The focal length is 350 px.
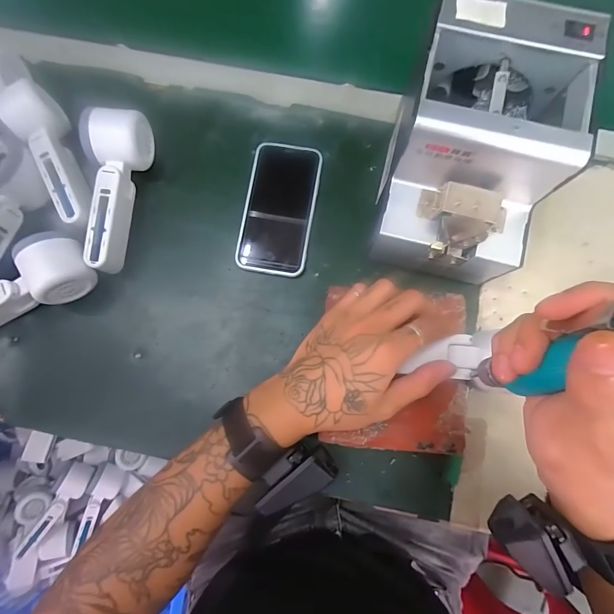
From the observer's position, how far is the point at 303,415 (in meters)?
0.272

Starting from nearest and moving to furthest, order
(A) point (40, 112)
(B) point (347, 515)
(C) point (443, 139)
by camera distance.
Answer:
1. (C) point (443, 139)
2. (A) point (40, 112)
3. (B) point (347, 515)

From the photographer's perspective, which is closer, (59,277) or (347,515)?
(59,277)

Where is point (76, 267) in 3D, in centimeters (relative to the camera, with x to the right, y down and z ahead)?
(-22.0, -3.7, 33.6)

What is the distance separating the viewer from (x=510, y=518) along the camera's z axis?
0.767 feet

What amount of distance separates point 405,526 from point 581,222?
418 millimetres

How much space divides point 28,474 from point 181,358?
0.559 meters

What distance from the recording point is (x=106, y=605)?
9.79 inches

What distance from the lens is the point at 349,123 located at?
0.395 m

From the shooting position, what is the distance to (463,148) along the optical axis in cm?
25.6

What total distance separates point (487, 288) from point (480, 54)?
209 millimetres

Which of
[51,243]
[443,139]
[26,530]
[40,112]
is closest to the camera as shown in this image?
[443,139]

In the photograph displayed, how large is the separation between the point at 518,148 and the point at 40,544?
0.858 metres

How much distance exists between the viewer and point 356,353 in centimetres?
26.6

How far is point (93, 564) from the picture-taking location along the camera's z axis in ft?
0.841

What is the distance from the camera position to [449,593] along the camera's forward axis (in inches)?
17.19

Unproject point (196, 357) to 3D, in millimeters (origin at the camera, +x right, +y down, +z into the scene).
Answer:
(-114, 52, 367)

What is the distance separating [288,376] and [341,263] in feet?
0.496

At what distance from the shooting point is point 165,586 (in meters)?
0.265

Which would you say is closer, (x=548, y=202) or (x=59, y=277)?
(x=59, y=277)

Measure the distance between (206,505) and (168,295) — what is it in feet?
0.679

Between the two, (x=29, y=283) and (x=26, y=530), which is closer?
(x=29, y=283)

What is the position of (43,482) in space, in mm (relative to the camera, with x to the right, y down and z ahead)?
(-496, 329, 663)
